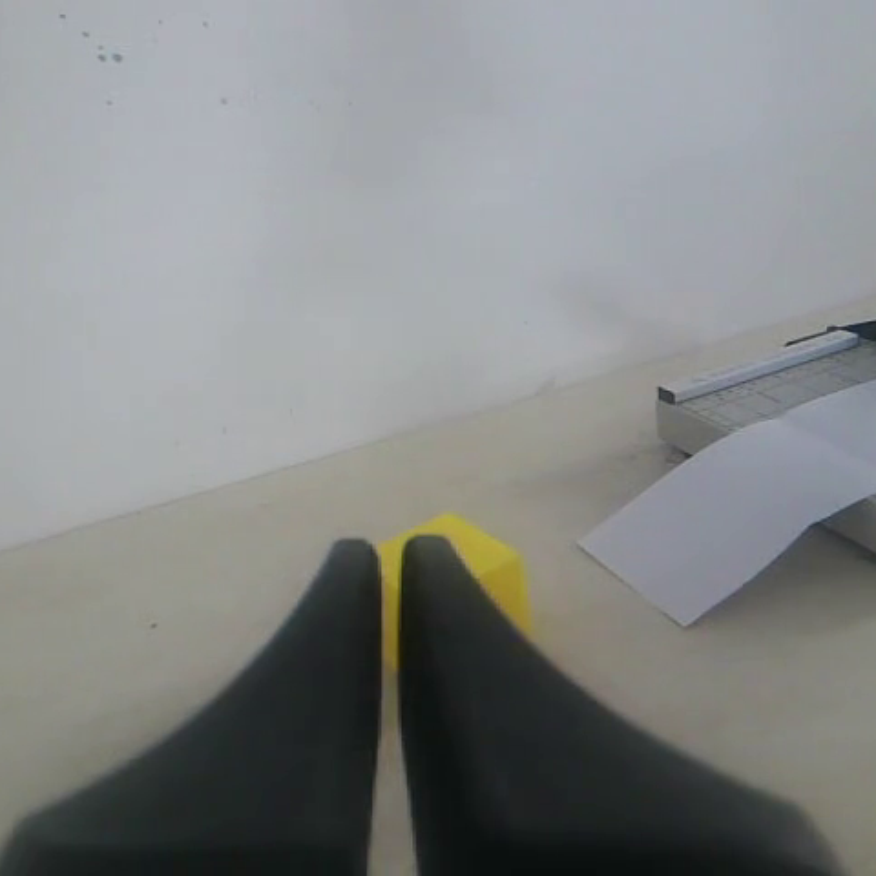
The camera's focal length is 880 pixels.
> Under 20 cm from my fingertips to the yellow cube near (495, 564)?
no
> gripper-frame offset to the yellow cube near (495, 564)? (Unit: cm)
It's 6.1 cm to the right, 15.8 cm down and 27.3 cm forward.
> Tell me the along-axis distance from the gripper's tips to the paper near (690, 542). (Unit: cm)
34.2 cm more.
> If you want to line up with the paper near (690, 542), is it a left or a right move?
right
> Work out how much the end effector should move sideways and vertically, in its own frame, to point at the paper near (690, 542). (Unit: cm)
The alignment correction needed for the paper near (690, 542) in the gripper's frame is 18.4 cm to the right and 18.6 cm down.
